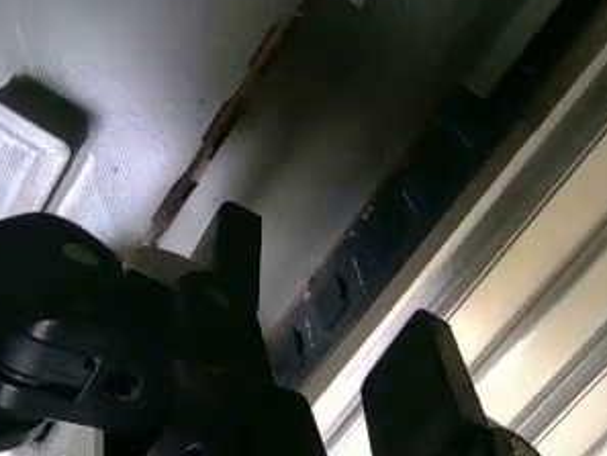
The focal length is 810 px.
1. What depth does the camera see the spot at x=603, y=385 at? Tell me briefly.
About 19.0 centimetres from the camera.
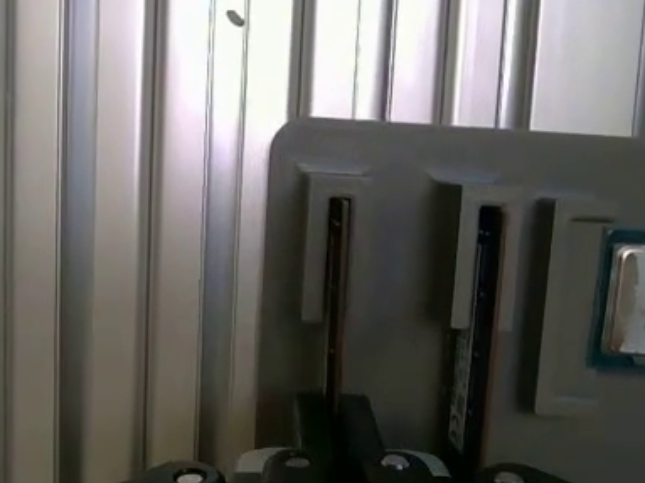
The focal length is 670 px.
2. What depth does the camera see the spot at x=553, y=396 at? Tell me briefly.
About 18.0 centimetres from the camera.
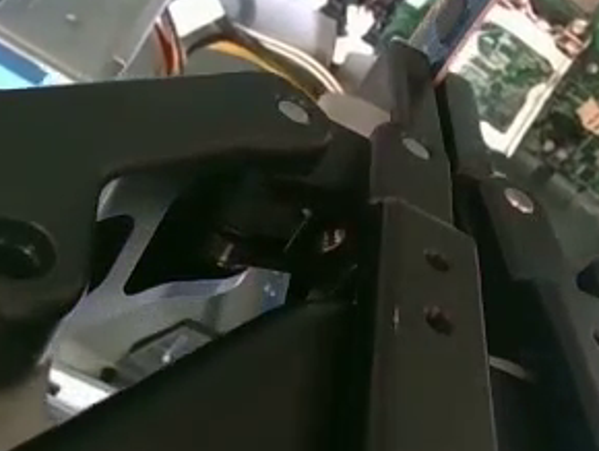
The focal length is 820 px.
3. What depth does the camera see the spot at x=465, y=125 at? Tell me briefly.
About 13.7 centimetres from the camera.
